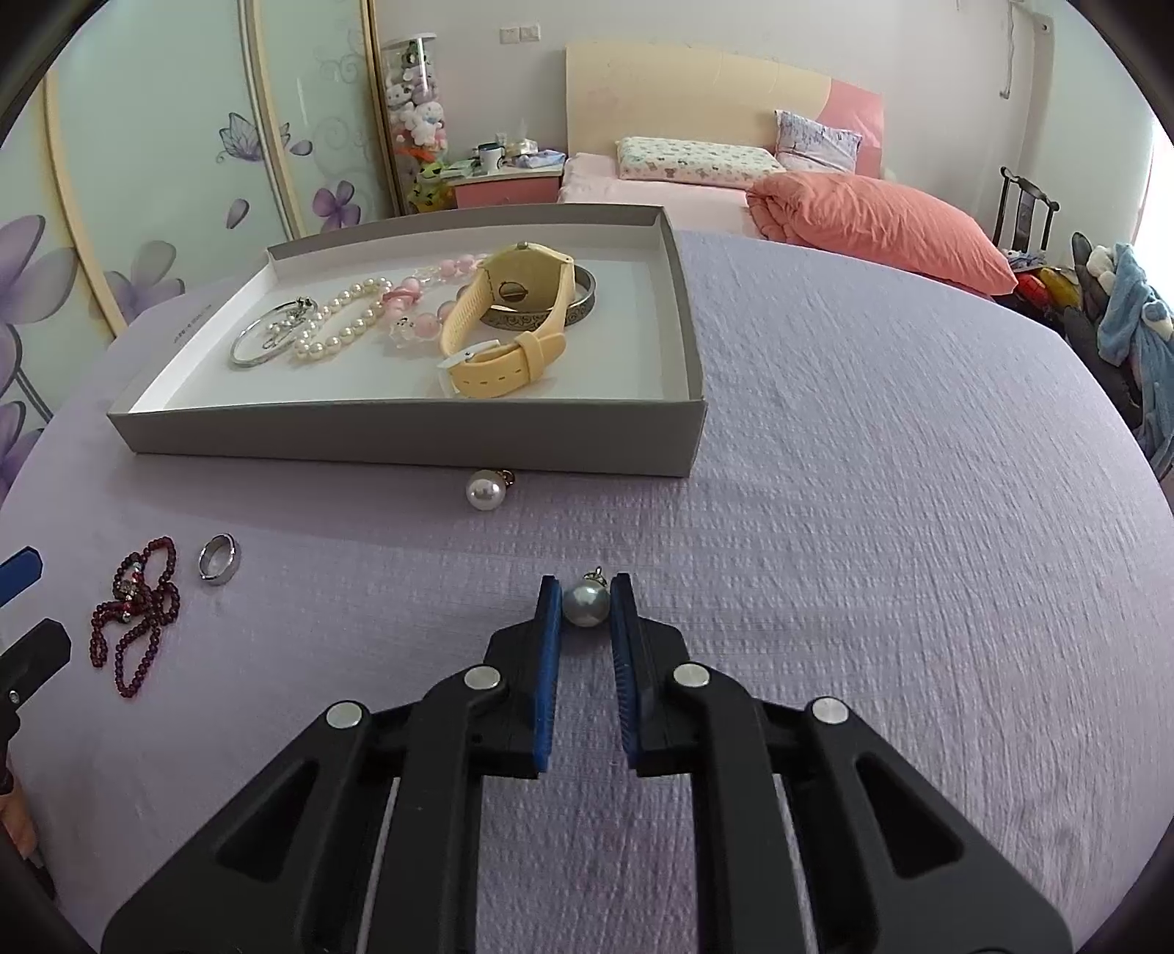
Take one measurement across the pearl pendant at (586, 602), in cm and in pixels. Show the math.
Actual size: about 1.5 cm
Edges: (586, 574), (586, 627)
Apparent size = 627 - 574 = 53 px
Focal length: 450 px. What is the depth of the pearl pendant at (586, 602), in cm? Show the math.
Depth = focal length * actual size / apparent size = 450 * 1.5 / 53 = 12.7 cm
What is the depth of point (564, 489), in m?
0.155
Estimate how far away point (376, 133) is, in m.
1.476
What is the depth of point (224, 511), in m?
0.150
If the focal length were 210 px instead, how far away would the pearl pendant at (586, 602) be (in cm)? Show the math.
Depth = focal length * actual size / apparent size = 210 * 1.5 / 53 = 5.9 cm
